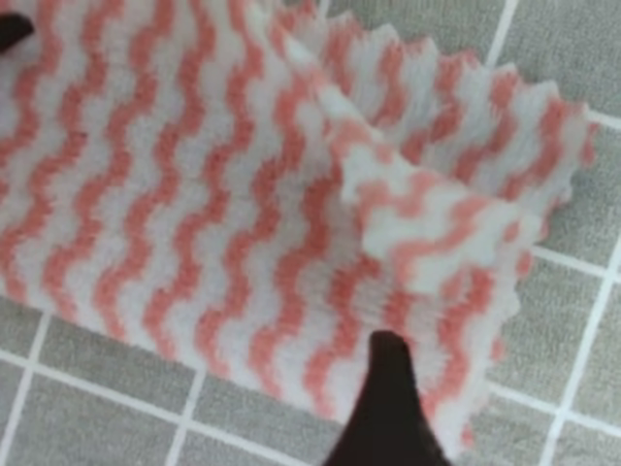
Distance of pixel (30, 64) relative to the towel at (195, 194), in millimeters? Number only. 63
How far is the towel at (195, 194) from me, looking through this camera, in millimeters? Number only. 164
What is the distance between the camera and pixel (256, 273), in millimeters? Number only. 162
